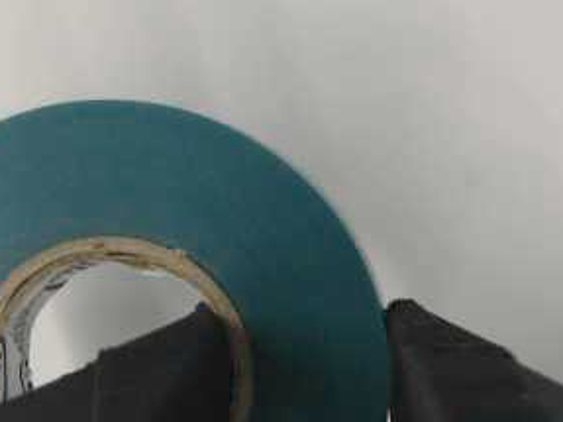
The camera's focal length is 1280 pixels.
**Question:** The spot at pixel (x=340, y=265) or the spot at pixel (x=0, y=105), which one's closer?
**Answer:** the spot at pixel (x=340, y=265)

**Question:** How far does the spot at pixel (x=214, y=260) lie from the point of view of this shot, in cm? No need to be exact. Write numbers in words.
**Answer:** fifteen centimetres

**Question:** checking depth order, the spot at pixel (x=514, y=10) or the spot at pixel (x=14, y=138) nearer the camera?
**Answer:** the spot at pixel (x=14, y=138)

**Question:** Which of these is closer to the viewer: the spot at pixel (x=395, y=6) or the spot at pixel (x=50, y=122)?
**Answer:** the spot at pixel (x=50, y=122)

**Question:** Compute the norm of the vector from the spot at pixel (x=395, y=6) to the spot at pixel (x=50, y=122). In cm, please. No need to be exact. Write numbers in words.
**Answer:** nine centimetres

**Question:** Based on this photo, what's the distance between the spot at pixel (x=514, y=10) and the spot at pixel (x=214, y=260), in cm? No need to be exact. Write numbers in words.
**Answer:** ten centimetres

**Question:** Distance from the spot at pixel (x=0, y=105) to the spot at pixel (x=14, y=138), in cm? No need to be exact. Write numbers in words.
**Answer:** seven centimetres

